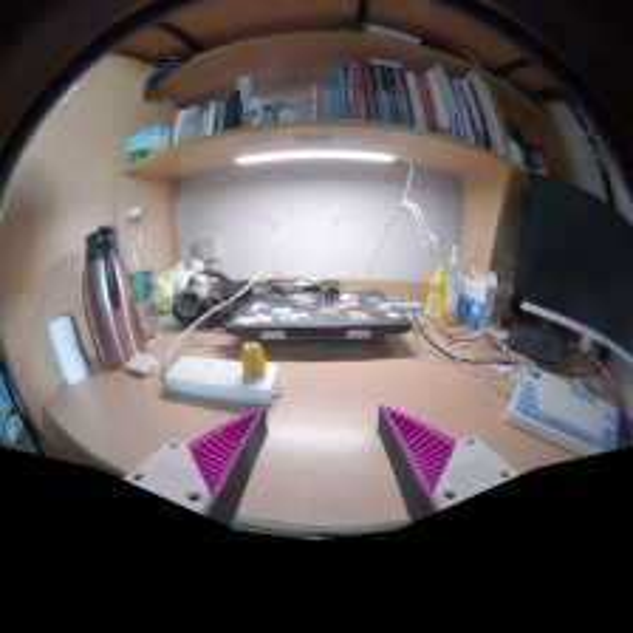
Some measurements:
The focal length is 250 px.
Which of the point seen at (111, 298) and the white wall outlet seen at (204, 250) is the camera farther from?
I think the white wall outlet.
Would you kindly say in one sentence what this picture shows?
It shows a cluttered wooden desk with a shelf above it, seen through a wide-angle camera between two gripper fingers.
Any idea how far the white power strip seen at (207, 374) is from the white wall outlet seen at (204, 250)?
Approximately 64.6 cm.
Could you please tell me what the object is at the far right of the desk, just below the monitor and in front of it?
It is a white and blue keyboard.
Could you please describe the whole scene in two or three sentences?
A wooden desk is lit by a bright tube light fixed beneath a shelf that holds books and bottles. On the desk are a sticker-covered laptop, a power strip, a tall flask, a keyboard and a tangle of cables, with a dark monitor off to the right. Two gripper fingers with magenta ridged pads reach in from the bottom of the view.
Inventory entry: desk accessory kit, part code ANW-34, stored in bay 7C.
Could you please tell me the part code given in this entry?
The part code is ANW-34.
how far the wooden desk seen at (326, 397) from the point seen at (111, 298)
About 39.5 cm, straight-line.
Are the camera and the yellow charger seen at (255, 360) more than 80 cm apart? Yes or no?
no
